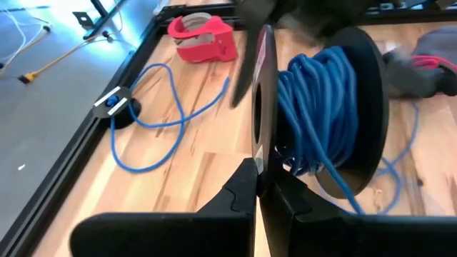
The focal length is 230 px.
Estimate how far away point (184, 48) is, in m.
0.414
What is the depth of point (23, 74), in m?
2.343
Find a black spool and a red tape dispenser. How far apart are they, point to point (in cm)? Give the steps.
Black spool: pixel (358, 168), depth ≈ 10.7 cm
Red tape dispenser: pixel (198, 31), depth ≈ 39.7 cm
Gap across the image ≈ 22.2 cm
Depth gap = 39.7 − 10.7 = 29.0 cm
Total distance = √(gap across the image² + depth gap²) = √(22.2² + 29.0²) = 36.5 cm
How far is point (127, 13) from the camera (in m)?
2.737
